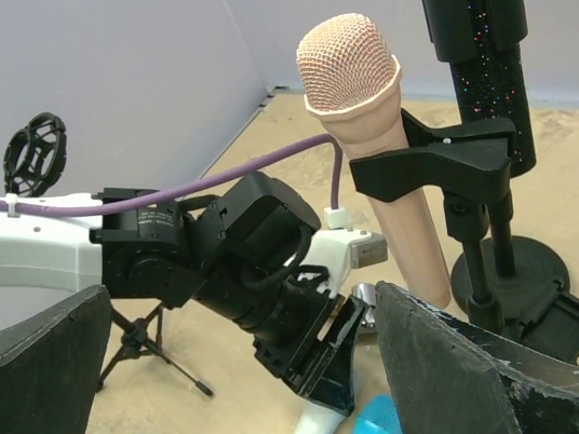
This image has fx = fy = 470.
[request] What's the z-distance of the spot at 266,364 from the camera? Tell me briefly.
[reply] Approximately 43.0 cm.
[request] How far off is the spot at 29,220 from whoever took this picture? Tell me briefly.
[reply] Around 29.7 cm.
[request] What's the 3D distance the spot at 245,37 to the spot at 505,302? Tell me briefly.
[reply] Looks like 71.9 cm.
[request] whether the spot at 137,371 is farther from the viewer than the spot at 505,302
Reply YES or NO.
[reply] YES
[request] i need the depth for the spot at 312,73
Answer in a sentence.
[reply] I'd say 22.8 cm.
[request] how far the spot at 312,73 from the spot at 29,220
Tell me briefly.
[reply] About 20.9 cm apart.
[request] Compute the norm of the vector from the spot at 266,364 to the spot at 137,371. Answer in a sentence.
[reply] I'd say 28.2 cm.
[request] How far is the spot at 236,230 from where the picture was taken? Tell me briefly.
[reply] Depth: 34.4 cm.
